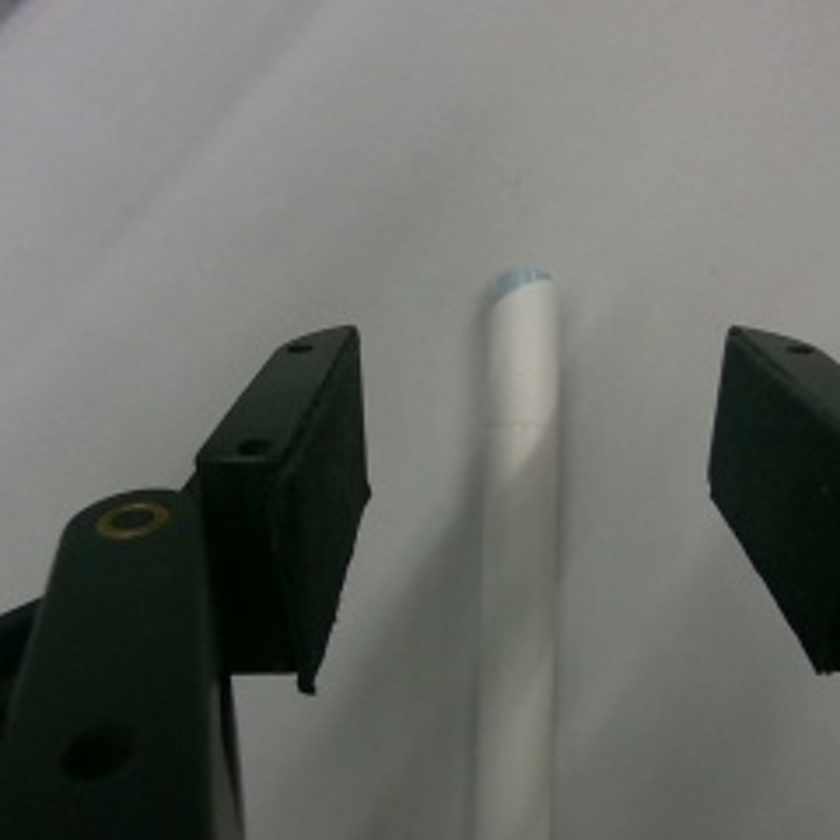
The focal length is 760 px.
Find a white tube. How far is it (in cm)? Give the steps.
Location: (519, 572)
Edge pixels: (485, 554), (555, 556)
Apparent size = sqrt((555 - 485)^2 + (556 - 554)^2) = 70 px
Physical size: about 1.2 cm
Distance from the camera = focal length * physical size / apparent size = 760 * 1.2 / 70 = 13.0 cm
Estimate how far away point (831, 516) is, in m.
0.079
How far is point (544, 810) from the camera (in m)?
0.124
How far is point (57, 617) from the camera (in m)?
0.060
